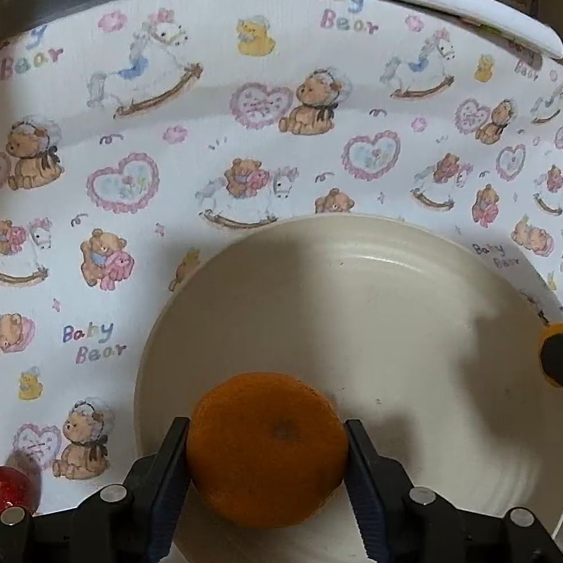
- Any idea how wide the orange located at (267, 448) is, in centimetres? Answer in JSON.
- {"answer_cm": 4.7}
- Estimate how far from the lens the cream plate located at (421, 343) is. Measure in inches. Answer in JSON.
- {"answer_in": 6.4}
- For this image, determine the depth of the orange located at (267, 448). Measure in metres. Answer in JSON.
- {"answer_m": 0.090}
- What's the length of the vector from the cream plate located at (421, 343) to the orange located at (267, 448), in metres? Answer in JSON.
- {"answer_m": 0.108}
